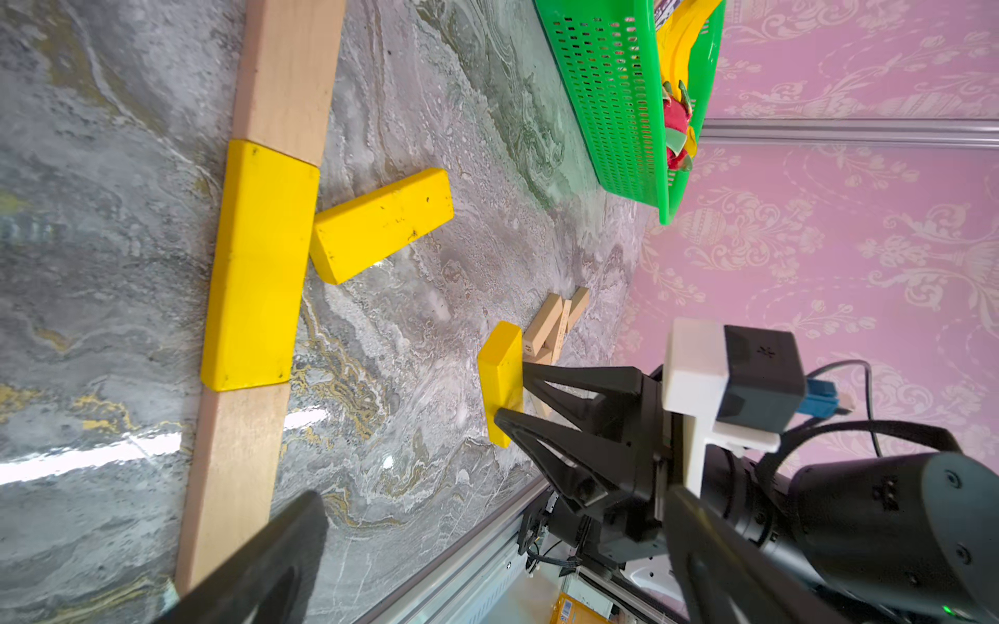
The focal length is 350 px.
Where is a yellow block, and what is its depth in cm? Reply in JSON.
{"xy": [362, 230], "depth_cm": 17.4}
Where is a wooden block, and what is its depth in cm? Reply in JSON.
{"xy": [241, 417], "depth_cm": 14.6}
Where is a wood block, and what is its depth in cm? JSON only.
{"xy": [501, 365], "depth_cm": 19.3}
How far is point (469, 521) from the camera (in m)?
0.38
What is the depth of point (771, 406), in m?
0.13
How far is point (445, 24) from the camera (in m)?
0.21
